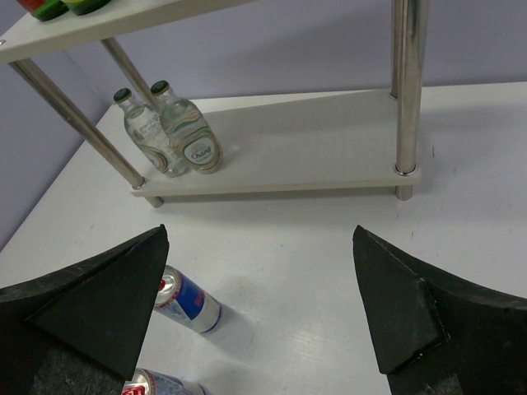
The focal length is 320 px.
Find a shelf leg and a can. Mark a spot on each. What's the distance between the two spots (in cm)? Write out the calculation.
Shelf leg: pixel (28, 70), depth ≈ 40.6 cm
Can: pixel (182, 300), depth ≈ 38.2 cm
Offset in the image plane ≈ 34.9 cm
Depth offset = 40.6 - 38.2 = 2.4 cm
Straight-line distance = √(offset in the image plane² + depth offset²) = √(34.9² + 2.4²) = 35.0 cm
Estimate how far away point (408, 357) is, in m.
0.088
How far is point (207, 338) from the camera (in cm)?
46.2
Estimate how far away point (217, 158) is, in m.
0.546
